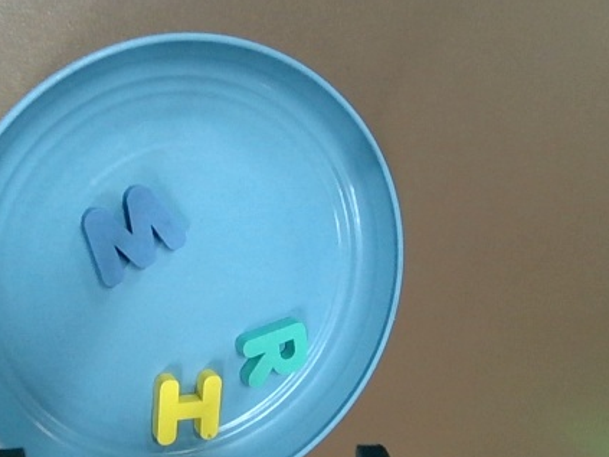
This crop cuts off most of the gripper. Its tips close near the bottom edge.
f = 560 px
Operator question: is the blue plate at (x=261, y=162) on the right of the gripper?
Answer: Yes
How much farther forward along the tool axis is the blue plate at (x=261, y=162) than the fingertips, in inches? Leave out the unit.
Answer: 3.8
